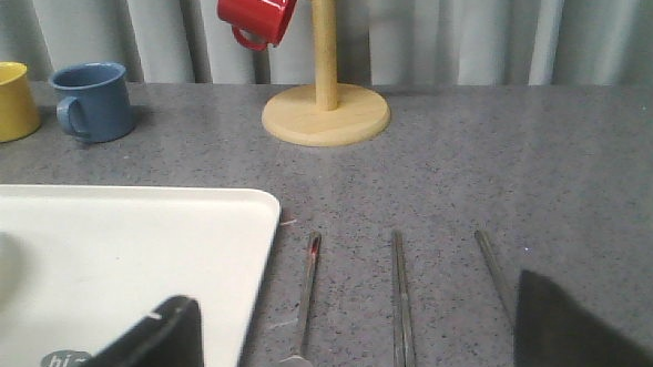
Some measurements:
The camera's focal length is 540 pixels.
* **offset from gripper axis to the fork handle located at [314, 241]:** 3.6 cm left / 13.1 cm down
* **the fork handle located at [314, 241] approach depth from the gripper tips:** 30.1 cm
